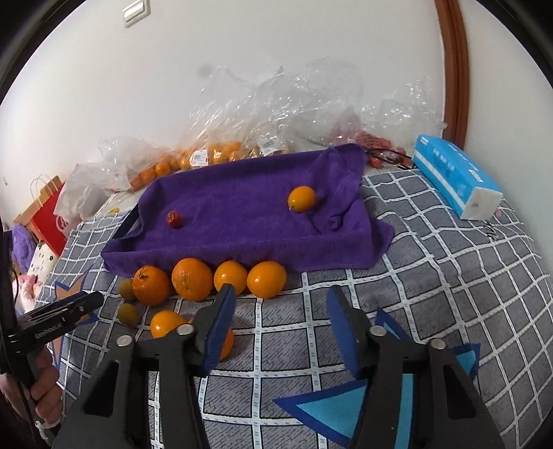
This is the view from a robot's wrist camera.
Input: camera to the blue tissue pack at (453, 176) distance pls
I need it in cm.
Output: 21.1 centimeters
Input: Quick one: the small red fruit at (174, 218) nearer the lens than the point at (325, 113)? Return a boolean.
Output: True
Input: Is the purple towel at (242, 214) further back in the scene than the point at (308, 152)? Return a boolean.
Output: False
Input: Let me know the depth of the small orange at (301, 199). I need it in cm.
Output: 24.7 centimeters
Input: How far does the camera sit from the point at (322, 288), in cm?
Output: 18.6 centimeters
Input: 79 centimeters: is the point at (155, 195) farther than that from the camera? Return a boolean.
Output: False
